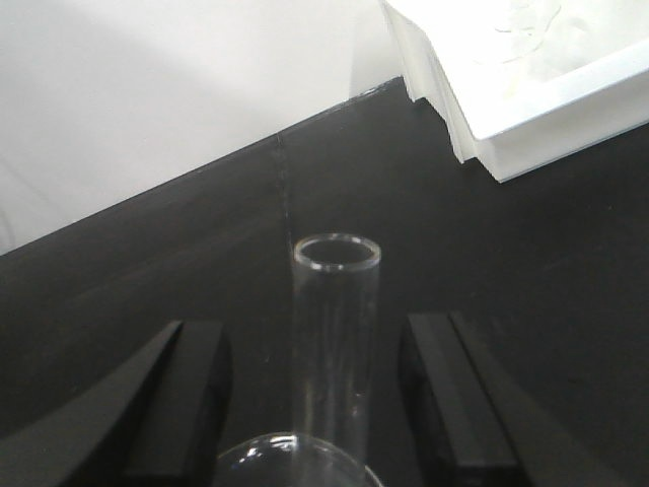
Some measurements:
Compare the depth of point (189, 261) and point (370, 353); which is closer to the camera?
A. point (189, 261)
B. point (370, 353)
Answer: B
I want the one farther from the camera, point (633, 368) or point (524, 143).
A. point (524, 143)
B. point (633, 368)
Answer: A
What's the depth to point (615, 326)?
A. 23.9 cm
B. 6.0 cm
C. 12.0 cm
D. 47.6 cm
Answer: A
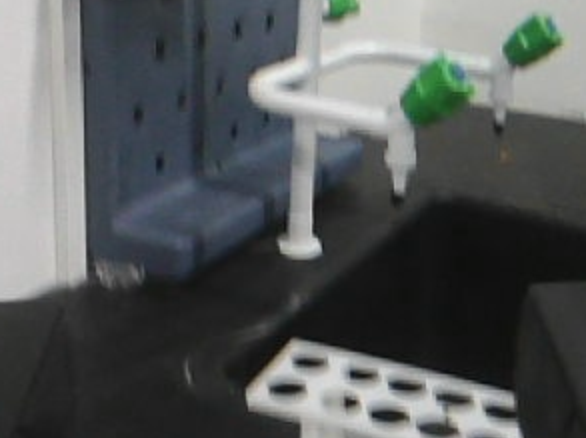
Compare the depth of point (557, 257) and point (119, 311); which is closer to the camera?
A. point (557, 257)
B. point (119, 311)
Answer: B
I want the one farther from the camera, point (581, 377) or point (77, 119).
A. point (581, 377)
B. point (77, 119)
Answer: B
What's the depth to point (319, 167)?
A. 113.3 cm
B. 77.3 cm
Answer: A
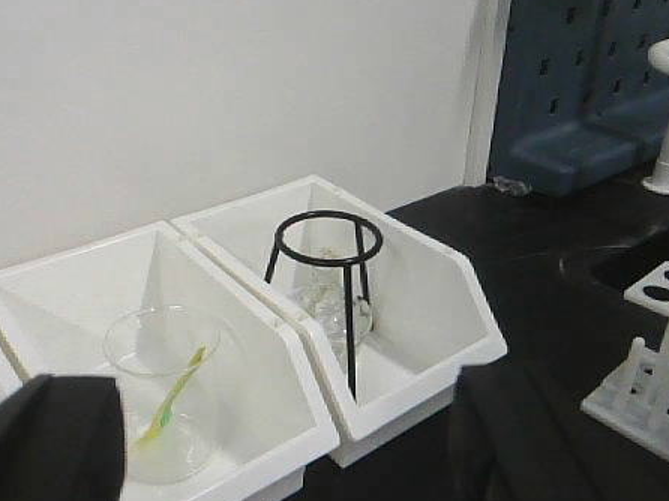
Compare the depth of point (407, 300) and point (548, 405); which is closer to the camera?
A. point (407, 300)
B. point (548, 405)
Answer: B
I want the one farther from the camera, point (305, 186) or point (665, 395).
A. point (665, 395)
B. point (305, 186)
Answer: B
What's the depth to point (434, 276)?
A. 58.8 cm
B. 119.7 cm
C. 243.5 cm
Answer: A
